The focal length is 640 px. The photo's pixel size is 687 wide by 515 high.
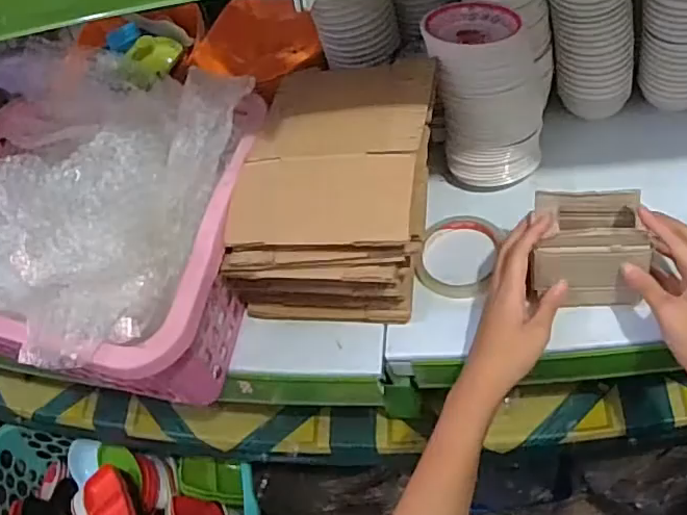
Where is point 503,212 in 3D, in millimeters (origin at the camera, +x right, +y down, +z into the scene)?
(163, -46, 637)

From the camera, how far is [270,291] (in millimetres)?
593

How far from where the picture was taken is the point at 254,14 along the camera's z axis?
0.76 meters

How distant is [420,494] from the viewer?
1.495ft

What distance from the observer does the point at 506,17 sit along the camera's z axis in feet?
1.80

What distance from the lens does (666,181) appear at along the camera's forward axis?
0.62 m

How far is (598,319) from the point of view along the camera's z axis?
547 mm

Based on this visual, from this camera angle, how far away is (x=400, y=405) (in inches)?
24.33

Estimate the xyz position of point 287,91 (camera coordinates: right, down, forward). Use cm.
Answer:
(-5.7, -15.6, 60.6)

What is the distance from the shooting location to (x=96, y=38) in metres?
0.80

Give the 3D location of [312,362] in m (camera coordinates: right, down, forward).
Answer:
(-0.032, 0.097, 0.591)

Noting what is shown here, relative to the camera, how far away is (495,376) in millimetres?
488
